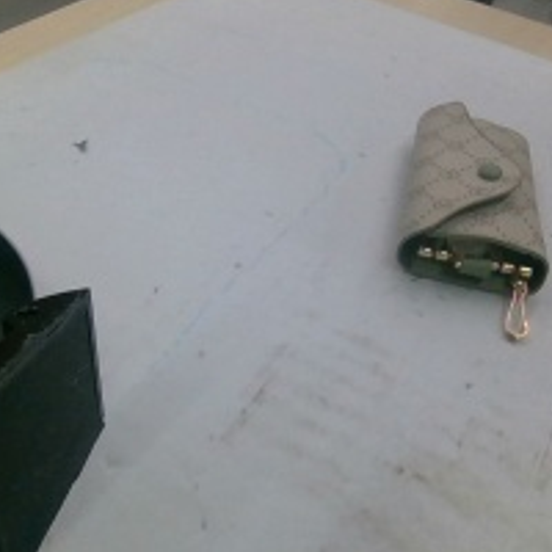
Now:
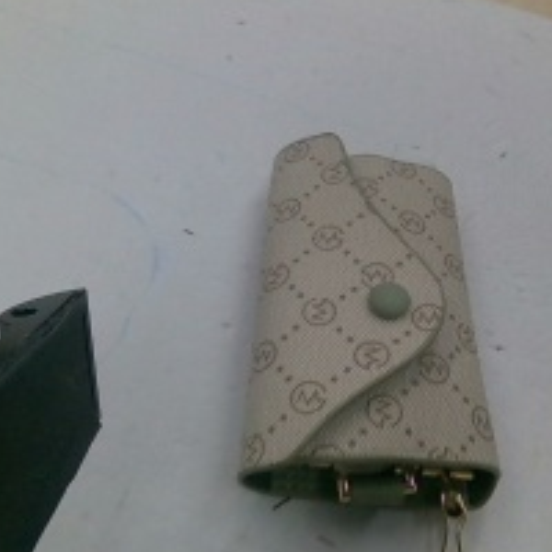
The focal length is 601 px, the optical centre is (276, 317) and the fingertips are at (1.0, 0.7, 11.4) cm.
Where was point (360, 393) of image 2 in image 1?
[472, 205]
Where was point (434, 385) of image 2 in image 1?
[513, 215]
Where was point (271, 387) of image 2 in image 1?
[422, 201]
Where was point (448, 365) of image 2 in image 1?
[521, 211]
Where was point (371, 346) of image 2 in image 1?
[479, 188]
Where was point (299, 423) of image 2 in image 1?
[438, 213]
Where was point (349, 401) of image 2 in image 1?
[465, 208]
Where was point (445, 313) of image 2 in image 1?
[522, 182]
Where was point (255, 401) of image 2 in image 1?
[411, 210]
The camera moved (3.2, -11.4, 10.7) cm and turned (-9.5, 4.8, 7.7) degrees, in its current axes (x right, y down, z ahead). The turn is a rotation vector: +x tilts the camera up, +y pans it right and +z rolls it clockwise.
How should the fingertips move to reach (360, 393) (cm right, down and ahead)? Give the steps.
In image 1: (472, 205)
Lens distortion: small
Without the rotation = (472, 205) rotated by (9.5, -4.8, -7.7) degrees = (402, 79)
Shift in y = 79 - 393 = -314 px
Pixels from centre = 79 - 317 = -238 px
Depth = (focal length * move down - pixels from centre * move ahead) / shift = (601 * (-11.4) - (-238) * 10.7) / (-314) = (-6851.4 - (-2546.6)) / (-314) = -4304.8 / (-314) = 13.7 cm
Right of the camera = (x - centre x) * depth / focal length = (360 - 276) * 13.7 / 601 = 1.9 cm
Down from the camera = (y - centre y) * depth / focal length = (393 - 317) * 13.7 / 601 = 1.7 cm
From the fingertips = (right, down, depth) - fingertips = (1.9, 1.7, 13.7) - (1.0, 0.7, 11.4) = (0.9, 1.0, 2.3) cm
Would the fingertips close on that exact spot? no
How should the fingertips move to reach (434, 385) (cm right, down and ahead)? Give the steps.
In image 1: (513, 215)
Lens distortion: small
Without the rotation = (513, 215) rotated by (9.5, -4.8, -7.7) degrees = (444, 85)
Shift in y = 85 - 385 = -300 px
Pixels from centre = 85 - 317 = -232 px
Depth = (focal length * move down - pixels from centre * move ahead) / shift = (601 * (-11.4) - (-232) * 10.7) / (-300) = (-6851.4 - (-2482.4)) / (-300) = -4369 / (-300) = 14.6 cm
Right of the camera = (x - centre x) * depth / focal length = (434 - 276) * 14.6 / 601 = 3.8 cm
Down from the camera = (y - centre y) * depth / focal length = (385 - 317) * 14.6 / 601 = 1.7 cm
From the fingertips = (right, down, depth) - fingertips = (3.8, 1.7, 14.6) - (1.0, 0.7, 11.4) = (2.8, 1.0, 3.2) cm
Would the fingertips close on that exact spot? no
